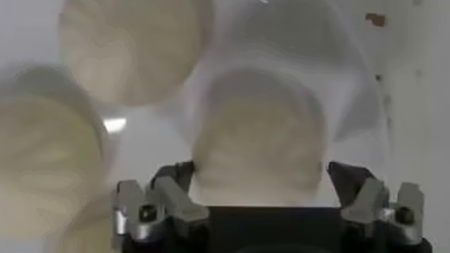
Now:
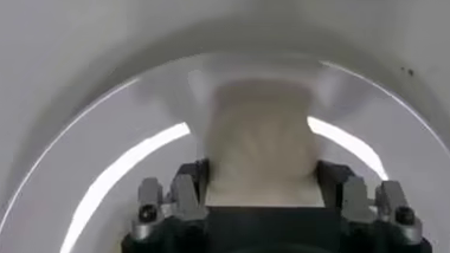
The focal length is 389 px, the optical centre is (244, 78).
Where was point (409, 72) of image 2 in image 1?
out of view
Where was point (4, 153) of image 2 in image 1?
out of view
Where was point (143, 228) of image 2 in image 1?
on the gripper
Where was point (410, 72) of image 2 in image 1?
out of view
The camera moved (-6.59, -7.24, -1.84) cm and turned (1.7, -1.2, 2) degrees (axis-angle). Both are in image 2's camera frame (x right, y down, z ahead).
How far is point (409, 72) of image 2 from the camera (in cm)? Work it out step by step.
Match in image 1: out of view, so can't triangulate
Depth ~ 27.1 cm
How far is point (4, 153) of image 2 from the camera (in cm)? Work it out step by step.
Match in image 1: out of view, so can't triangulate
Depth ~ 24.7 cm
